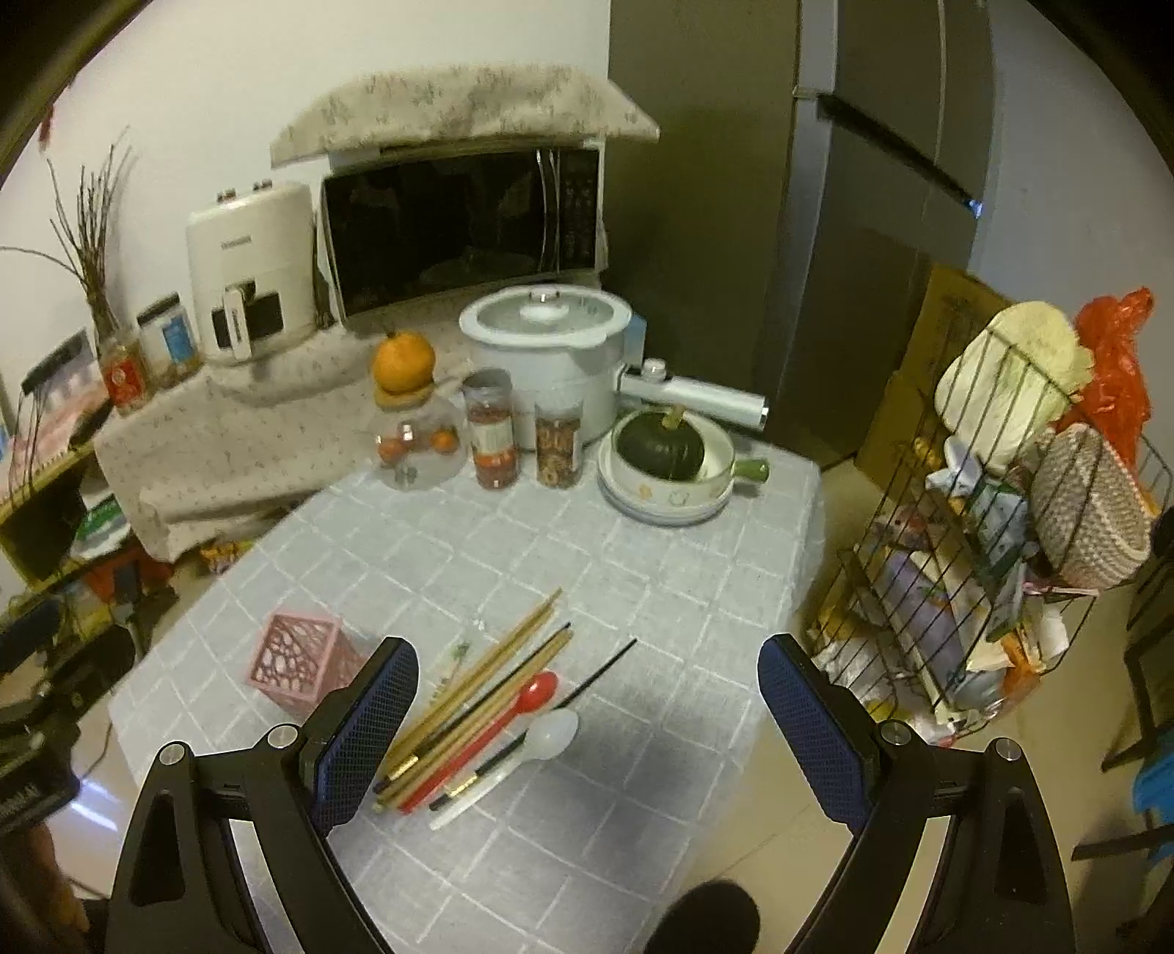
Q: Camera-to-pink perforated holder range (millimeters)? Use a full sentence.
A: The distance from the camera to the pink perforated holder comes out to 347 millimetres.
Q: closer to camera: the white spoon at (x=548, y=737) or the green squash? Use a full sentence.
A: Out of the white spoon at (x=548, y=737) and the green squash, closest to the camera is the white spoon.
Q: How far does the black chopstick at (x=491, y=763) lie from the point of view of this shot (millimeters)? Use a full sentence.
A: In this image, the depth of the black chopstick at (x=491, y=763) is roughly 334 millimetres.
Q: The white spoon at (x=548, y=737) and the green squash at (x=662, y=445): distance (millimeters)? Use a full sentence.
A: The green squash at (x=662, y=445) lies at a distance from the white spoon at (x=548, y=737) of about 320 millimetres.
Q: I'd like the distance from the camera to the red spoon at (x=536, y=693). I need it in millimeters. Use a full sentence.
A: The depth of the red spoon at (x=536, y=693) is 376 millimetres.
